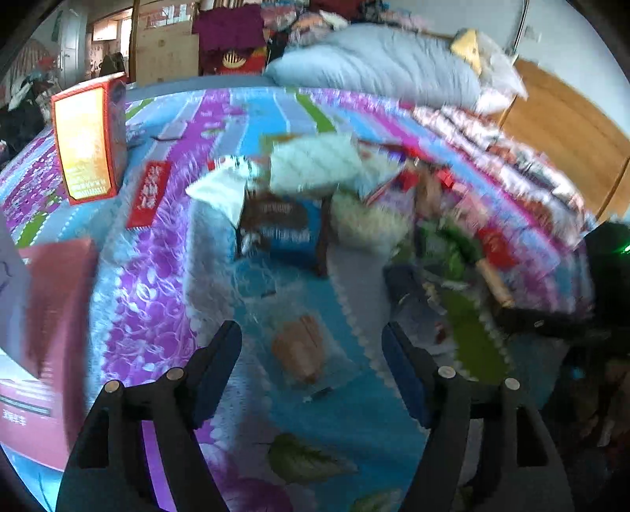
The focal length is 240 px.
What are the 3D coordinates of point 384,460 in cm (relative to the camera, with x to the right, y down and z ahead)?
(4.0, 11.0, 9.7)

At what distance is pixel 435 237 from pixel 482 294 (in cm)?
7.2

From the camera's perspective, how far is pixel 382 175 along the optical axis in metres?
0.21

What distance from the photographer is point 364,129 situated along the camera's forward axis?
0.47 m

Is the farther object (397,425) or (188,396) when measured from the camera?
(397,425)

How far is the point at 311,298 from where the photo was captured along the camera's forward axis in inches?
6.61

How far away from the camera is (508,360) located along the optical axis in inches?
5.57

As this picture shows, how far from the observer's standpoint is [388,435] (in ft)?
0.35

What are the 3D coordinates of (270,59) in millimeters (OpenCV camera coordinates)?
(-284, -1332, 1149)

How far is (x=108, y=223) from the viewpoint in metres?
0.17

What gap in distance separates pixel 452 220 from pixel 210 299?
9.87 inches

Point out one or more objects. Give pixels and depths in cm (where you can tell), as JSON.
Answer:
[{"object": "bed", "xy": [354, 418], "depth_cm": 11.4}, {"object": "small clear-wrapped snack", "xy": [301, 349]}]

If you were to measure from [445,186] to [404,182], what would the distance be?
134mm

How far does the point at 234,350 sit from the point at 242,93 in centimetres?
69.8

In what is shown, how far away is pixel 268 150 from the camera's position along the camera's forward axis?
23.6 cm

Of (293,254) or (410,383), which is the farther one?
(293,254)

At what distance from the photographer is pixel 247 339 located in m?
0.14

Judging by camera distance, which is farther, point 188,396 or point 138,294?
point 138,294
